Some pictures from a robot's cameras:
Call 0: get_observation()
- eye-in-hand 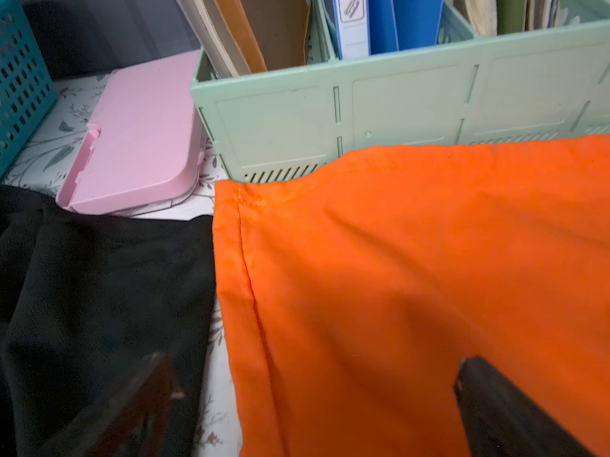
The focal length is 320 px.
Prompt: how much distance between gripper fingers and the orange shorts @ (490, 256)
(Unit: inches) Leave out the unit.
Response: 5.2

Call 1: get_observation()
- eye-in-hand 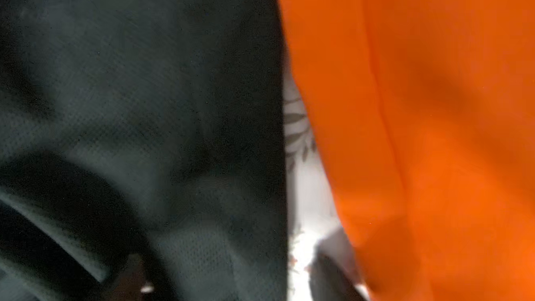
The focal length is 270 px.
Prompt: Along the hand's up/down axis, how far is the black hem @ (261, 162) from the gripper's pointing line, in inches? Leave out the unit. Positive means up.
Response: 1.4

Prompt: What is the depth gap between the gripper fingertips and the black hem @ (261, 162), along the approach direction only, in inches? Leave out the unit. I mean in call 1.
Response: 0.4

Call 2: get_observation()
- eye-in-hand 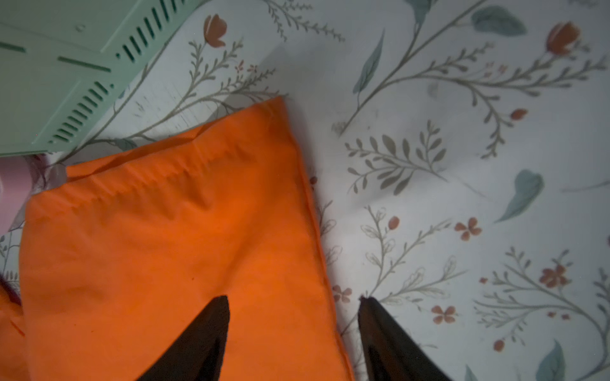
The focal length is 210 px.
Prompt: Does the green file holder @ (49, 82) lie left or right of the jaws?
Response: left

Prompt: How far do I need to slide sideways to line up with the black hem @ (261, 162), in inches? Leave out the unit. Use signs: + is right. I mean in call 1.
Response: 0.4

